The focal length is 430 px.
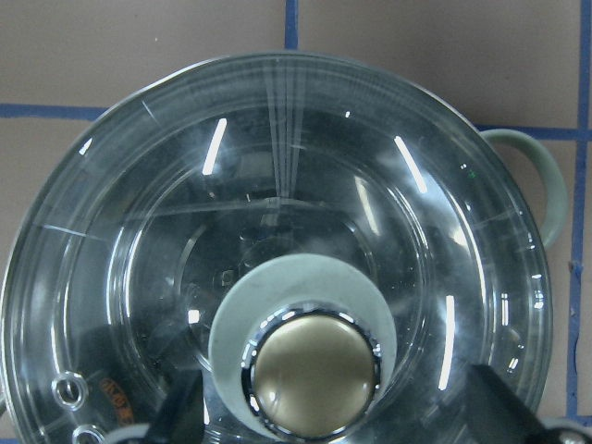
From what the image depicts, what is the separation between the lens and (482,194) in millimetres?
192

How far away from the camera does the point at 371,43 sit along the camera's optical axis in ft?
1.062

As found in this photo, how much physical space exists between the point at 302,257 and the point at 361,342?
36mm

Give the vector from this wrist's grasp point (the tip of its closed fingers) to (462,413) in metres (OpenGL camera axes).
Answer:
(0.066, -0.034, -0.043)

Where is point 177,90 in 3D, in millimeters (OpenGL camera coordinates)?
(-51, 54, -176)

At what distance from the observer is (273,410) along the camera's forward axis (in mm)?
131

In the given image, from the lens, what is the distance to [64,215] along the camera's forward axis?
17.8 centimetres

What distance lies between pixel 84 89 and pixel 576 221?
1.283 feet

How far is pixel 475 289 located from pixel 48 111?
0.298 meters

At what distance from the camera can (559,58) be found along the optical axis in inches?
13.41

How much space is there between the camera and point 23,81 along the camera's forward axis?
297 mm

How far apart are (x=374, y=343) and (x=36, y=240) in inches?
5.48

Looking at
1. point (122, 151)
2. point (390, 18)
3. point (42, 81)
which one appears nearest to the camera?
point (122, 151)

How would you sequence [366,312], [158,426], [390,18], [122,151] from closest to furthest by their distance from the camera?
[158,426]
[366,312]
[122,151]
[390,18]

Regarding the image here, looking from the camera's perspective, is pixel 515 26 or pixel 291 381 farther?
pixel 515 26

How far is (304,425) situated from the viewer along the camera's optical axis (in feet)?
0.431

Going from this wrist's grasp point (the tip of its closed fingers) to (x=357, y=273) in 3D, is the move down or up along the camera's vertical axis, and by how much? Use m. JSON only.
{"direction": "up", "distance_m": 0.040}

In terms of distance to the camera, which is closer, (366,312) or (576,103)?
(366,312)

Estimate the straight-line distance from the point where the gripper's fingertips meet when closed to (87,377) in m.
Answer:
0.107

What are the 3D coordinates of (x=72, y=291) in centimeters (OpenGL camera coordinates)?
(-9.7, -3.0, -18.3)

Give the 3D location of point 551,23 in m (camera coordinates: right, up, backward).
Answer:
(0.201, 0.158, -0.339)

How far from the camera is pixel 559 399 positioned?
1.144ft

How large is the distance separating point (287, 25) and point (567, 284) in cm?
30.2

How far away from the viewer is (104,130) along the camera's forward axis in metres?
0.176

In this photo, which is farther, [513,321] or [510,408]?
[513,321]

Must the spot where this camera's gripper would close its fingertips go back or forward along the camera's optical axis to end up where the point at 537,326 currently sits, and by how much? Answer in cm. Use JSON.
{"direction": "forward", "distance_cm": 3.5}

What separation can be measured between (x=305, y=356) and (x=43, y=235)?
120mm
